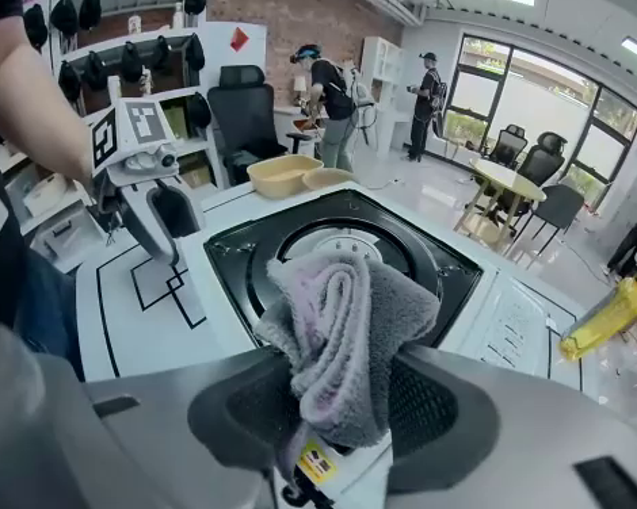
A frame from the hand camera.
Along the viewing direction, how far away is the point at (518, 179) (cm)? About 103.6 centimetres.
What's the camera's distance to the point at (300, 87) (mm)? About 2235 millimetres.
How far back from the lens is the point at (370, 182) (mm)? About 2465 millimetres.
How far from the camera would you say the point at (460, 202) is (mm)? About 2251 millimetres.
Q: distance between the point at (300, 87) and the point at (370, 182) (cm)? About 160.7 centimetres.
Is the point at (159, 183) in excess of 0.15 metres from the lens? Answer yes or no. Yes.
